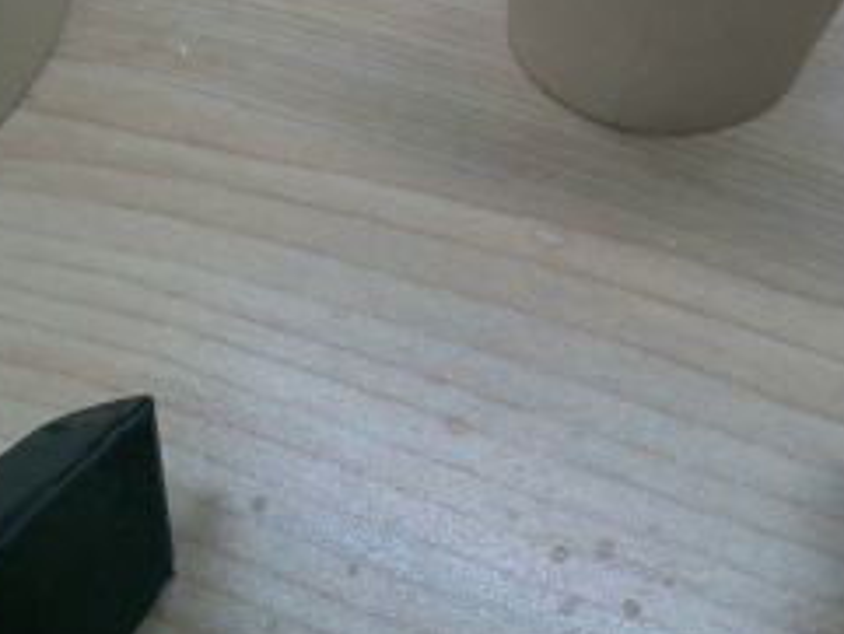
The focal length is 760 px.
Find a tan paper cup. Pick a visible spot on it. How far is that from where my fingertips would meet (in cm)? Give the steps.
Where the fingertips would meet: at (523, 432), depth ≈ 11.2 cm
Tan paper cup: at (663, 40), depth ≈ 11.0 cm
Ahead = object depth - fingertip depth = 11.0 - 11.2 = -0.2 cm
Right of the fingertips ≈ 2.0 cm
Down from the fingertips ≈ -5.7 cm
Total distance = √(ahead² + right² + down²) = √((-0.2)² + 2.0² + (-5.7)²) = 6.0 cm
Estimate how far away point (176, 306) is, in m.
0.115
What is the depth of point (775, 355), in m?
0.111
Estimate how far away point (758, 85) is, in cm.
12.1
